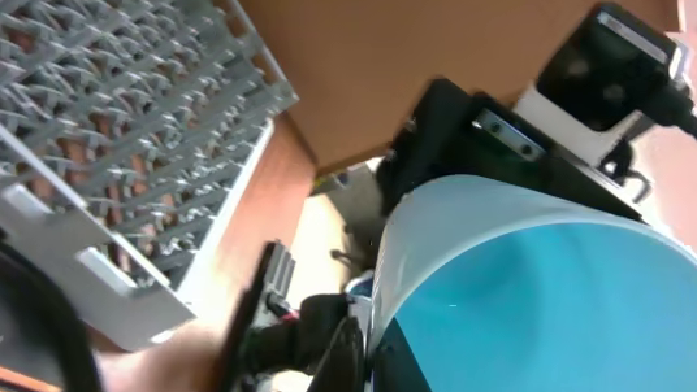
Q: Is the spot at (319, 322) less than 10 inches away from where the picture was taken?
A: no
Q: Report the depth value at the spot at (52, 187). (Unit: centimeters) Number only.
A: 34.6
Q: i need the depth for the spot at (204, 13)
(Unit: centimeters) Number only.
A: 68.1
